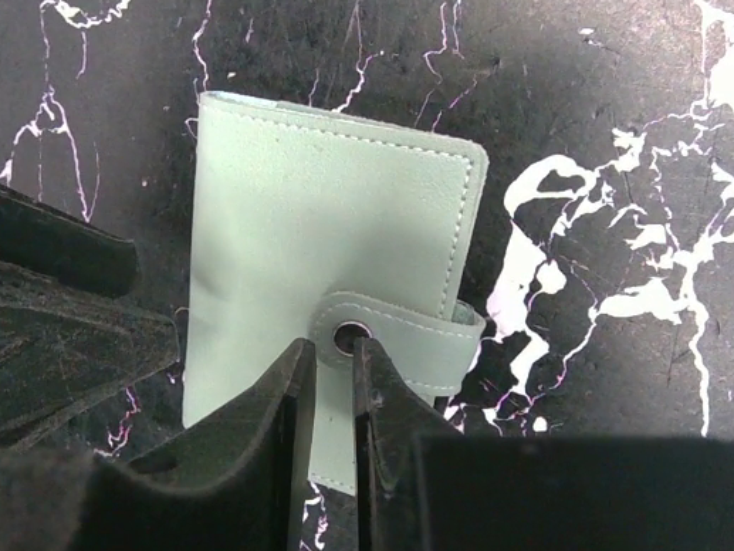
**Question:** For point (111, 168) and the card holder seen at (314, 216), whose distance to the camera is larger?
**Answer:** It's point (111, 168).

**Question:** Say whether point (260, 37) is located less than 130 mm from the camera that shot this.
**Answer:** no

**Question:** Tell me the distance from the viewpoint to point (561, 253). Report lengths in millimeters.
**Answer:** It's 157 mm away.

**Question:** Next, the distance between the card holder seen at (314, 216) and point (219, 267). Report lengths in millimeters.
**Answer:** Approximately 33 mm.

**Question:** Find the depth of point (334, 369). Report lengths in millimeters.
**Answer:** 166 mm from the camera.

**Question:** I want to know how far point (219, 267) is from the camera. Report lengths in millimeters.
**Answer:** The depth is 169 mm.

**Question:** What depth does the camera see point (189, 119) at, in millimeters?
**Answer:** Approximately 175 mm.

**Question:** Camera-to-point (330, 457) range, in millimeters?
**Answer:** The camera is 178 mm from point (330, 457).

